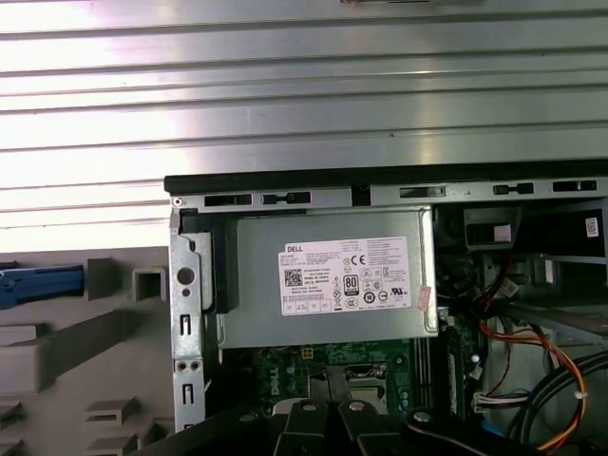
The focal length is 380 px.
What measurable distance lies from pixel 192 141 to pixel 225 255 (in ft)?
0.697

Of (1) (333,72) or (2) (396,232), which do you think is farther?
(1) (333,72)

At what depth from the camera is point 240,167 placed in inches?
15.10

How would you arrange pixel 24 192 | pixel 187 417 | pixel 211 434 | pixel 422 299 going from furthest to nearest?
1. pixel 24 192
2. pixel 422 299
3. pixel 187 417
4. pixel 211 434

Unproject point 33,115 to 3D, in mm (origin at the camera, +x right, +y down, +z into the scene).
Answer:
(-277, -120, 381)

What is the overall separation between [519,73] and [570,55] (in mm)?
59

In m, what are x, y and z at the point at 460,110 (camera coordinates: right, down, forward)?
(0.163, -0.128, 0.391)

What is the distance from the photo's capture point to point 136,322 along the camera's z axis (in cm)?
37.0

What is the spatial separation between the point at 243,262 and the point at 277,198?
4.3 centimetres

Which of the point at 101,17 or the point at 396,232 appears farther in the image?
the point at 101,17

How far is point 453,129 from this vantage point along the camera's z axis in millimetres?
391

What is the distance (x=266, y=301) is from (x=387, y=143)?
0.239m

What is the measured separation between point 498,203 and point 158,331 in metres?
0.320

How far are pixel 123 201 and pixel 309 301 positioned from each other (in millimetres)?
254

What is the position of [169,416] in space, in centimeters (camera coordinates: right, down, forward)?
(-13.2, 18.0, 36.5)

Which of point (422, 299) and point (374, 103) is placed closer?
point (422, 299)

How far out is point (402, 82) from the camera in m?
0.391

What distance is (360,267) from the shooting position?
22.3 centimetres

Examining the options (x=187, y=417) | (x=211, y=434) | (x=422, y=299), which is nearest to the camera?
(x=211, y=434)

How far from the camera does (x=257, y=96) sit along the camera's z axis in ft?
1.269

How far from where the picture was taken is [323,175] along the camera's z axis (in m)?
0.213

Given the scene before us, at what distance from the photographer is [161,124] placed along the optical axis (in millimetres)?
383

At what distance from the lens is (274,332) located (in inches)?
8.71
